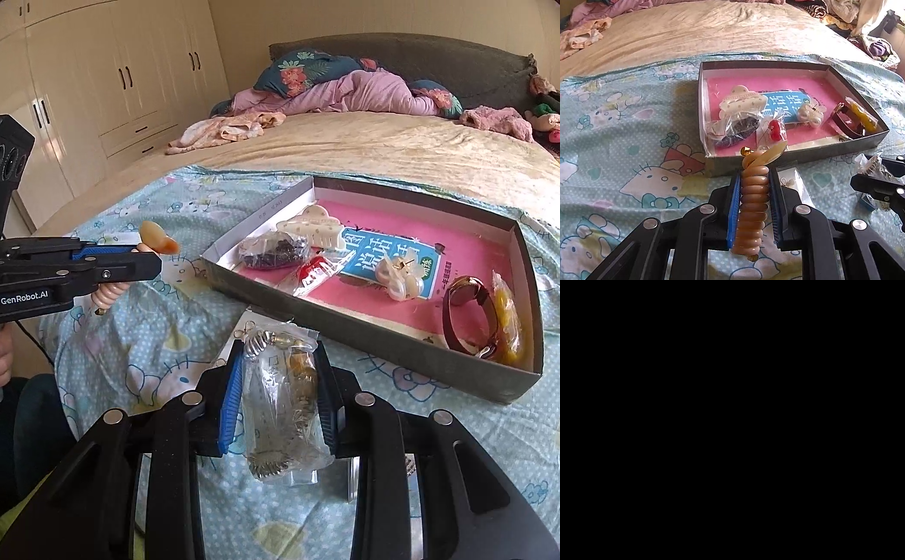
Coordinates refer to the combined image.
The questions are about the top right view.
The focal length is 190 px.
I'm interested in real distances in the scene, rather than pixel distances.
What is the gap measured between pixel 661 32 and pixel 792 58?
47.6cm

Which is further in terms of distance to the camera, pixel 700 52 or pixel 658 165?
pixel 700 52

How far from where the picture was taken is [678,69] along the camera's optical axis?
0.37 m

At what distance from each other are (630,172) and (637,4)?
1.35 metres

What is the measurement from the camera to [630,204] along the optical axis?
6.96 inches

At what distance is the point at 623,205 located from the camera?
174 mm

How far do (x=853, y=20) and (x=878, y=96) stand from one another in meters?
1.53

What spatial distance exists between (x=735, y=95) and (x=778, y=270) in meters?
0.24

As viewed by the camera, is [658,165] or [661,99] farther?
[661,99]

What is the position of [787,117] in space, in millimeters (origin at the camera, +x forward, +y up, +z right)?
(289, 36, 89)

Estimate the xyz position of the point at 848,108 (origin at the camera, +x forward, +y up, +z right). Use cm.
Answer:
(28.3, 5.6, 20.8)

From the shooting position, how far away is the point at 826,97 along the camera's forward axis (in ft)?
1.11

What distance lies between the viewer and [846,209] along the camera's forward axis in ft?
0.63

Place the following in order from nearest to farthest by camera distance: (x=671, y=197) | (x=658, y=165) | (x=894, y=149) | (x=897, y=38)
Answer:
(x=671, y=197)
(x=658, y=165)
(x=894, y=149)
(x=897, y=38)

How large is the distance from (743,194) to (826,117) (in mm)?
252

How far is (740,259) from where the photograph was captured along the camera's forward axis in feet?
0.52

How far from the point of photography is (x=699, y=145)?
9.77 inches

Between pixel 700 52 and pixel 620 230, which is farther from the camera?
pixel 700 52

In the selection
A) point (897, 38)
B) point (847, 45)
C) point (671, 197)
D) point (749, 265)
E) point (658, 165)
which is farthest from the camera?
point (897, 38)

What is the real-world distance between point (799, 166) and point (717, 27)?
1.977 feet

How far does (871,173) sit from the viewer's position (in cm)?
13.2

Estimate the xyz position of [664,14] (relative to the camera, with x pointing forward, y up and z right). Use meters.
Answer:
(0.774, 0.653, -0.384)

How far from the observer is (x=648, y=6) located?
97.3 centimetres
